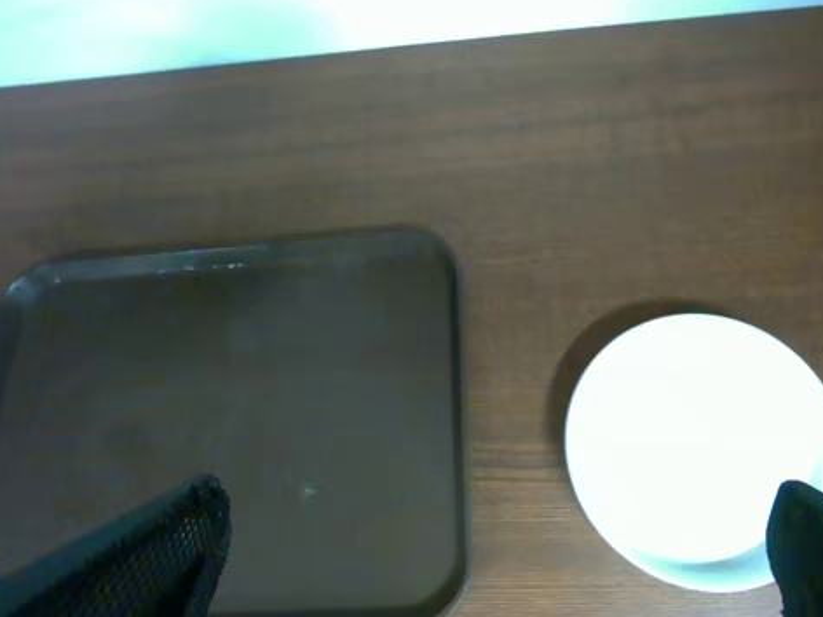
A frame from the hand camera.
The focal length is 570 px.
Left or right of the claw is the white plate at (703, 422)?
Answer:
right
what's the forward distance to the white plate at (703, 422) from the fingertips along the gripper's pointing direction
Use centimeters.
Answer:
27.3 cm
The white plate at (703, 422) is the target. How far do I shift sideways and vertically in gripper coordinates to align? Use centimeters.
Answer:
right: 15.2 cm, down: 18.5 cm
